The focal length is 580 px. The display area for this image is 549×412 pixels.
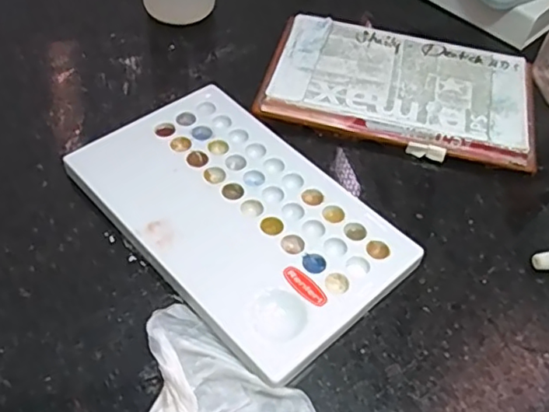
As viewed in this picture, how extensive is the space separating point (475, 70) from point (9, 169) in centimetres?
26.5

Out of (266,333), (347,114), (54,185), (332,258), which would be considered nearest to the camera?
(266,333)

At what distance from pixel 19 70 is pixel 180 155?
125 mm

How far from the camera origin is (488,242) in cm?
28.1

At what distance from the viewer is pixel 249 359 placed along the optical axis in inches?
9.09

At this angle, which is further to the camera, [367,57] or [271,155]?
[367,57]

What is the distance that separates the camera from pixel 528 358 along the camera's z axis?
0.24m

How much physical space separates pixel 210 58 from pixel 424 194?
0.518 feet

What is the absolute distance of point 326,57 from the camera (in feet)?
1.12

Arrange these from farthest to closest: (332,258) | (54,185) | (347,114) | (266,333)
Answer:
1. (347,114)
2. (54,185)
3. (332,258)
4. (266,333)

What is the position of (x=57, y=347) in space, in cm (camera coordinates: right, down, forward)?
(-8.7, 5.7, 23.4)

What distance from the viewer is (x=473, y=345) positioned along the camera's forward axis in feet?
0.81

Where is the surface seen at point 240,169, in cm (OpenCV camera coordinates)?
(-1.7, -1.8, 28.9)

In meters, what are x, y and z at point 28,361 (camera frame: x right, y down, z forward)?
(-0.097, 0.062, 0.230)

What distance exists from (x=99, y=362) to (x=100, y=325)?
0.053ft

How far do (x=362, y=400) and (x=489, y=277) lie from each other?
0.09 meters

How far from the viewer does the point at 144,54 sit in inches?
14.12

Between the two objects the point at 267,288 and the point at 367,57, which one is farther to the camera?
the point at 367,57

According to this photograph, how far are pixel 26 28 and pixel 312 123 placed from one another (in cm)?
19.3

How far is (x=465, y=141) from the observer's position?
12.15 inches

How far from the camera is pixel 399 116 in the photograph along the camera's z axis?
31.5cm

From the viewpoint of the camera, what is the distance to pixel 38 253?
261 mm

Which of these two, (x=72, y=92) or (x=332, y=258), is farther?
(x=72, y=92)
